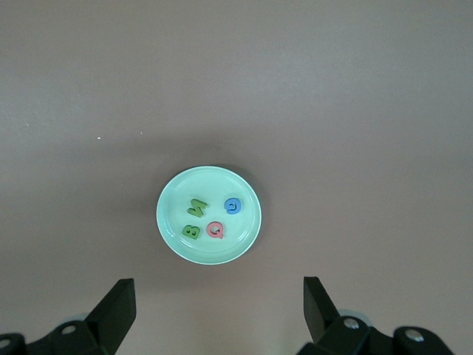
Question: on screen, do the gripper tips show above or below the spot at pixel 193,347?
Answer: above

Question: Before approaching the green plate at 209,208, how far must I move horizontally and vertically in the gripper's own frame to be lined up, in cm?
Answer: left: 4.1 centimeters, down: 4.4 centimeters

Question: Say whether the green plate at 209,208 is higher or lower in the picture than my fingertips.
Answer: higher

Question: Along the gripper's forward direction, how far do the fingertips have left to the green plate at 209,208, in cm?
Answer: about 39.1 centimeters

